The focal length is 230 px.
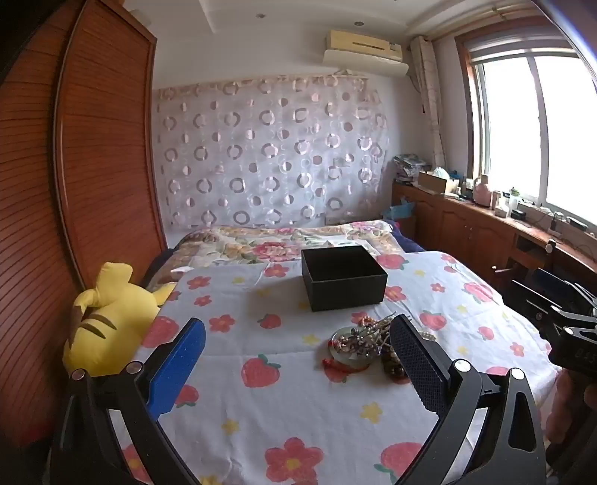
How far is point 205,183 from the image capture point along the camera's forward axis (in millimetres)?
2017

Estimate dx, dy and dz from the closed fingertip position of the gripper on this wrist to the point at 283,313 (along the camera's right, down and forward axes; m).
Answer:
(-0.023, 0.063, 0.234)

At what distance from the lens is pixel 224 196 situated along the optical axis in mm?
2096

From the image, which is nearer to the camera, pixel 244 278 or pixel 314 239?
pixel 244 278

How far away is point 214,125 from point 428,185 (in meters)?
2.023

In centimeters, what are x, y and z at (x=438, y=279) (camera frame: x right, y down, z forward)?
(30.5, 5.5, 43.2)

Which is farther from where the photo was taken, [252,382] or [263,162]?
[263,162]

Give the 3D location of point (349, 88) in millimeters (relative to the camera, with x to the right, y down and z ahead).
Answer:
(511, -1632, 1797)

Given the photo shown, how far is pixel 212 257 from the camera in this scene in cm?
114.1

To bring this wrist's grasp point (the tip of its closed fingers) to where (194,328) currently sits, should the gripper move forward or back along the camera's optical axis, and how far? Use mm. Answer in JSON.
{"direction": "back", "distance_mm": 34}

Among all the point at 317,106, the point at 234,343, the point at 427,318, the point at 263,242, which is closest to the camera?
the point at 234,343

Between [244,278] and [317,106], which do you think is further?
[317,106]

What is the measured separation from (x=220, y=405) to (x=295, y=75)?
239.8 cm

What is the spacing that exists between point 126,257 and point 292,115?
182.5 cm

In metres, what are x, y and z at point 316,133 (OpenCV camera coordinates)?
(0.172, -1.141, 1.968)

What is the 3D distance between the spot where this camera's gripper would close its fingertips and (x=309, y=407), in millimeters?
156

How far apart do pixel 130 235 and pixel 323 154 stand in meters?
1.802

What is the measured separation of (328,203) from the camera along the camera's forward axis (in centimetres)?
227.2

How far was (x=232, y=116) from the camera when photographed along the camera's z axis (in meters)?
1.795

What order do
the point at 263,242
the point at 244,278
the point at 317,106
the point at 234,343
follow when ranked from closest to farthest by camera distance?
the point at 234,343
the point at 244,278
the point at 263,242
the point at 317,106

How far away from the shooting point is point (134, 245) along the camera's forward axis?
3.027 ft

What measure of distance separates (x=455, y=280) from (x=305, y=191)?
75.34 inches

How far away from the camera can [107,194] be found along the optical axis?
0.692 m

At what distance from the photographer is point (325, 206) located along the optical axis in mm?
2282

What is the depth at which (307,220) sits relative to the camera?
231.6 centimetres

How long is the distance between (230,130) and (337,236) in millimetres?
1427

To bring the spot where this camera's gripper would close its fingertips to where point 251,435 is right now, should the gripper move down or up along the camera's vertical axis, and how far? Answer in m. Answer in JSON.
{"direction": "down", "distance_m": 0.151}
